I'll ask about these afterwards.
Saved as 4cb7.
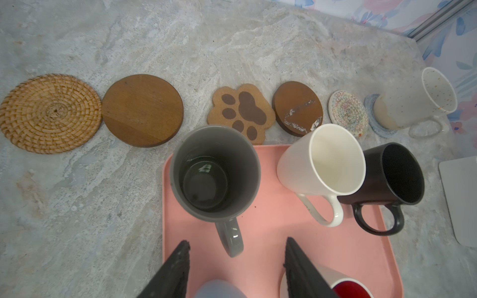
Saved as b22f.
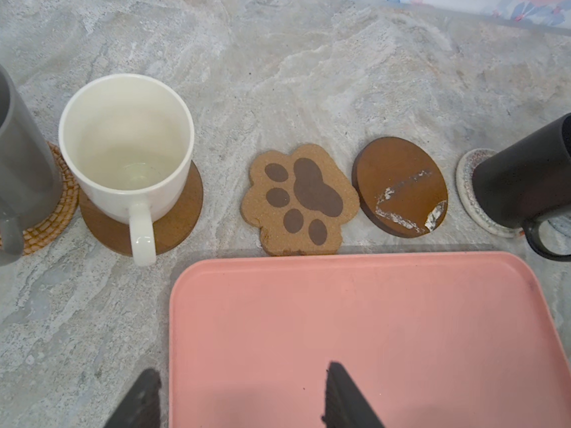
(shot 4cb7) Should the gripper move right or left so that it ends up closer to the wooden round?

left

